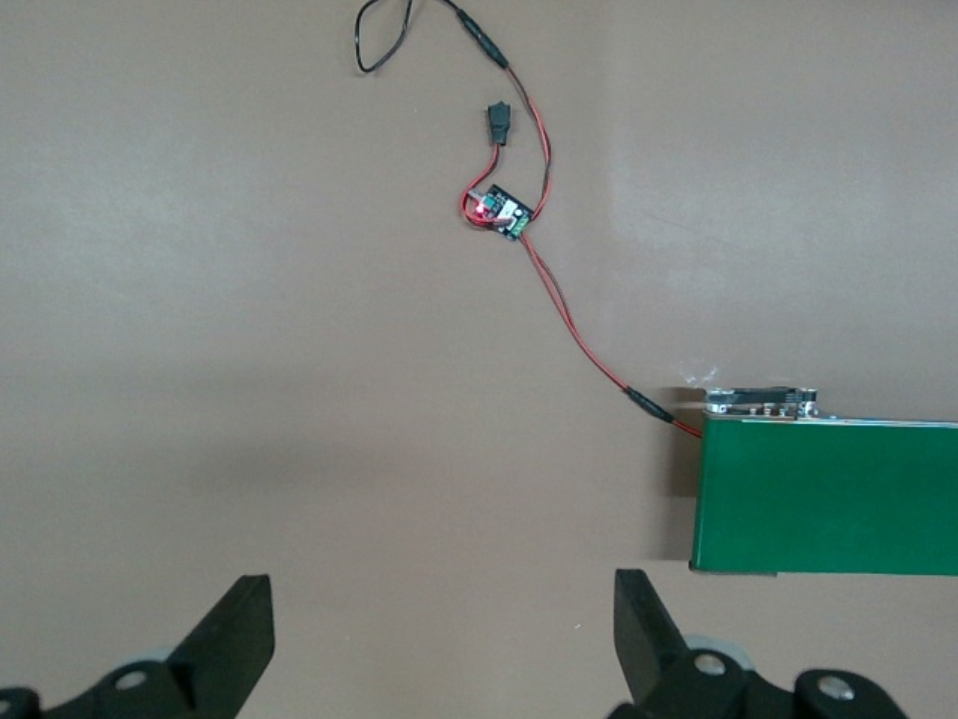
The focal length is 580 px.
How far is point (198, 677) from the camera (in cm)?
11.3
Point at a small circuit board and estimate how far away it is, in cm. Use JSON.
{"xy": [497, 205], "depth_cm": 56.3}
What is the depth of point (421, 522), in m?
0.617
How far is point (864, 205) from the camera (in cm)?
58.1
